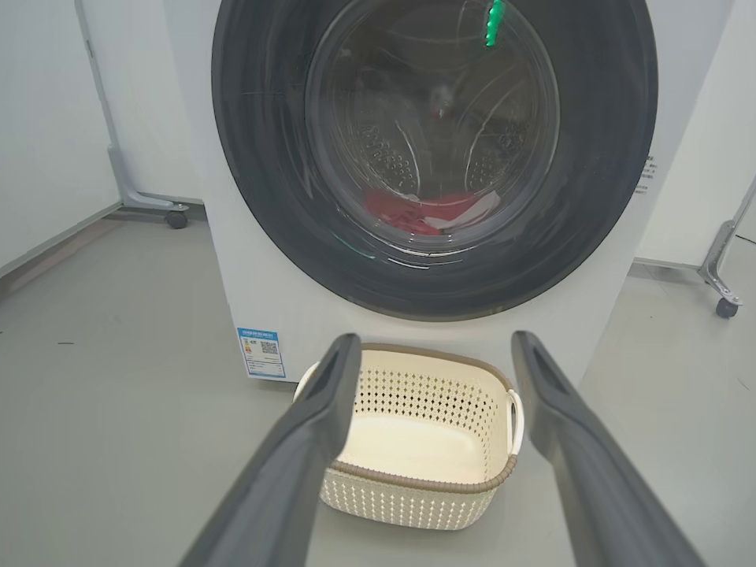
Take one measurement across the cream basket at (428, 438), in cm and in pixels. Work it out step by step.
Actual size ~ 23.4 cm
Endpoints: (405, 525), (451, 355)
Size in the image = sqrt((451 - 405)**2 + (525 - 355)**2) = 176 px
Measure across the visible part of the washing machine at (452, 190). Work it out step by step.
Actual size ~ 55.3 cm
Endpoints: (202, 190), (657, 190)
Size in the image = 657 - 202 = 455 px
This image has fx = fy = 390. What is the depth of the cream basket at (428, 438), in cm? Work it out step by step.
Distance from the camera = focal length * actual size / size in the image = 390 * 23.4 / 176 = 51.9 cm
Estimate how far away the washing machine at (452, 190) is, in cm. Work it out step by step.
Distance from the camera = focal length * actual size / size in the image = 390 * 55.3 / 455 = 47.4 cm
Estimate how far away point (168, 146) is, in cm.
100.9
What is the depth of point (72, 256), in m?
0.934
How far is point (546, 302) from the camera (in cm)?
54.2
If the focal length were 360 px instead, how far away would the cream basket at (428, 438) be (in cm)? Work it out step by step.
Distance from the camera = focal length * actual size / size in the image = 360 * 23.4 / 176 = 47.9 cm
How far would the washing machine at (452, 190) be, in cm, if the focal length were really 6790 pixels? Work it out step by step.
Distance from the camera = focal length * actual size / size in the image = 6790 * 55.3 / 455 = 825.2 cm
